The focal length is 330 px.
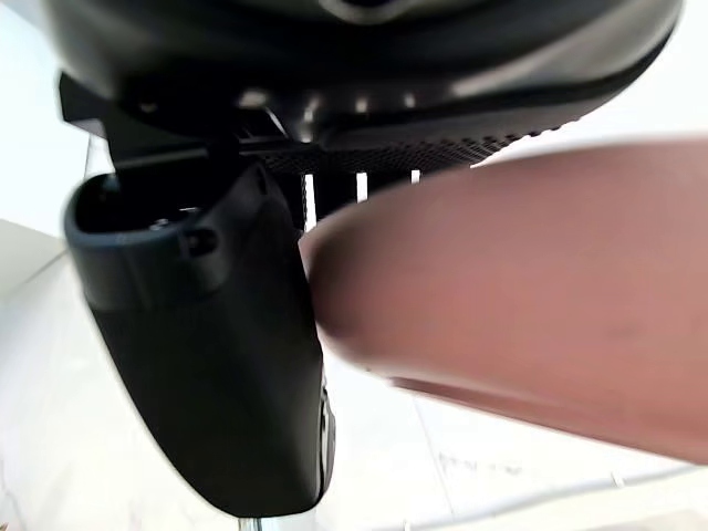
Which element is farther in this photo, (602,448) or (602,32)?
(602,448)

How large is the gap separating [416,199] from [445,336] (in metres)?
0.03

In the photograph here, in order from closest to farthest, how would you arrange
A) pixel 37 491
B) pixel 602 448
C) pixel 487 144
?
pixel 487 144 → pixel 602 448 → pixel 37 491

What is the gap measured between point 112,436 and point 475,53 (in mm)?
690

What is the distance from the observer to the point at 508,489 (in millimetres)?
304

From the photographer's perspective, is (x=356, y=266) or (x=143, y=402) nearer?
(x=143, y=402)

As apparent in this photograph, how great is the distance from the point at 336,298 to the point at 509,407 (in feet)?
0.14

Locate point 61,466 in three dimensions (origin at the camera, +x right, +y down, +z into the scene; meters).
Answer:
(-0.499, 0.328, 0.548)

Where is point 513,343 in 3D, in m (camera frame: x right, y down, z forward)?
(0.029, 0.014, 0.064)

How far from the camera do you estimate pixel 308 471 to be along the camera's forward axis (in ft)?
0.22

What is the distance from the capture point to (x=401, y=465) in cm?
34.6

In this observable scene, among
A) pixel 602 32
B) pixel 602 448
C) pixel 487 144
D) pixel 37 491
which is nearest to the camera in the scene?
pixel 602 32

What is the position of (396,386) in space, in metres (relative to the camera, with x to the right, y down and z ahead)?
(0.009, 0.029, 0.083)

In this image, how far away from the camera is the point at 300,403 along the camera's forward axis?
0.07 metres

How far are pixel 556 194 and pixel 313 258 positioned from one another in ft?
0.17

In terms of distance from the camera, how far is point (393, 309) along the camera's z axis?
0.07m

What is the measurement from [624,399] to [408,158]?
0.06 meters

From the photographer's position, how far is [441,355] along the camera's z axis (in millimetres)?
70

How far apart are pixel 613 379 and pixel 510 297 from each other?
2.3cm

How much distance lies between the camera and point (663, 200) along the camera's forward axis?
0.06m

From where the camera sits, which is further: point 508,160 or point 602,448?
point 602,448

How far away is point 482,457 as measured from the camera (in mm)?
319

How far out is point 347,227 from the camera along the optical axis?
3.08 inches
